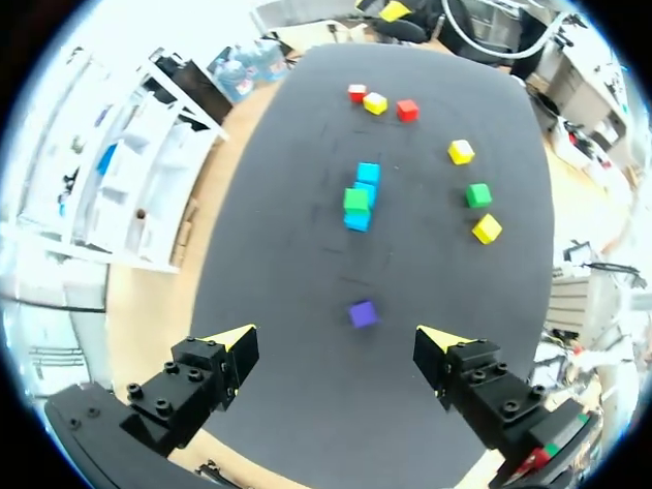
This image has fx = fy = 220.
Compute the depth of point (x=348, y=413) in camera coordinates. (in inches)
10.9 inches.
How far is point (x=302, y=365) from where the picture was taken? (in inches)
12.4 inches.
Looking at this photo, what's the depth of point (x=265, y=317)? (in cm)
34.7 centimeters.
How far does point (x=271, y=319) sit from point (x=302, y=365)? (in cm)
9.3 centimeters.
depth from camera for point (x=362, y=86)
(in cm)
36.5 centimeters.
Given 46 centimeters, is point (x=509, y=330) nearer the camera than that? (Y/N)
Y.
